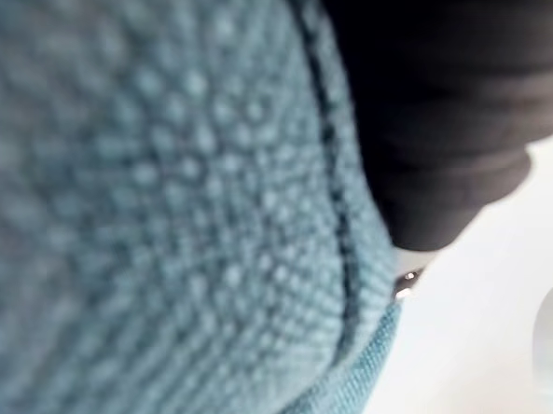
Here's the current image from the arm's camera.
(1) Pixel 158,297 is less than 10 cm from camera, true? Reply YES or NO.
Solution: YES
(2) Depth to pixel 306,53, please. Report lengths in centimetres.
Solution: about 8.3 cm
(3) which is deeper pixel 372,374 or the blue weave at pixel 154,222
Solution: pixel 372,374
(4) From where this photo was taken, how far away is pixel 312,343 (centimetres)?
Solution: about 9.5 cm
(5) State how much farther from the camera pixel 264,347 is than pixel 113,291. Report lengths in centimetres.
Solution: about 2.6 cm
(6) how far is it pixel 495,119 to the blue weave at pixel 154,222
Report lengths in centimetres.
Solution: about 8.1 cm
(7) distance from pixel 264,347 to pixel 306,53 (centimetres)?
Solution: about 8.8 cm
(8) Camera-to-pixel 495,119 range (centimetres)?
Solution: about 6.3 cm
